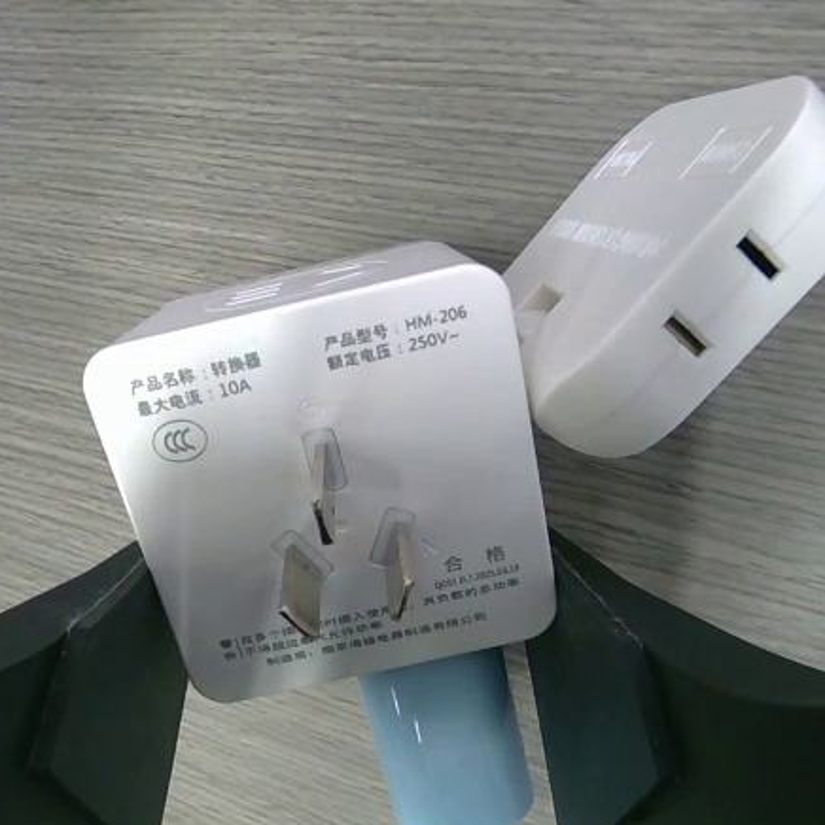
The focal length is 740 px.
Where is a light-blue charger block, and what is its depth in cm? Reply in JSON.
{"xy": [441, 718], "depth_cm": 12.5}
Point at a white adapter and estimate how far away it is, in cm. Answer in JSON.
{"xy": [710, 218], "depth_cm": 9.0}
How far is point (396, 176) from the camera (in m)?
0.17
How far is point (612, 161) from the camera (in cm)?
13.5
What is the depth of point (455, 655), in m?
0.12
